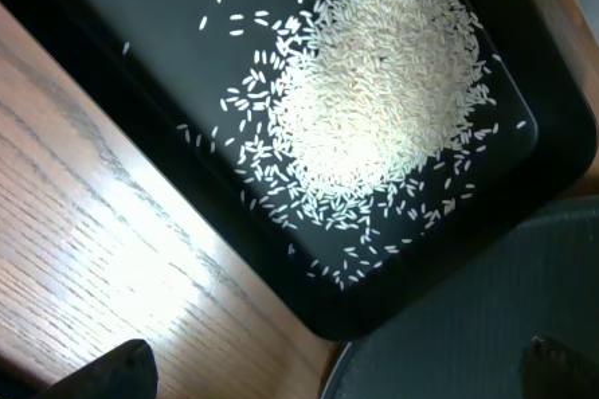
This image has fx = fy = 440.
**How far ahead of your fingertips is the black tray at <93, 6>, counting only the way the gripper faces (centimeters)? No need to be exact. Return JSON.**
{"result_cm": 16}

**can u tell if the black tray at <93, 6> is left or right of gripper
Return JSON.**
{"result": "left"}

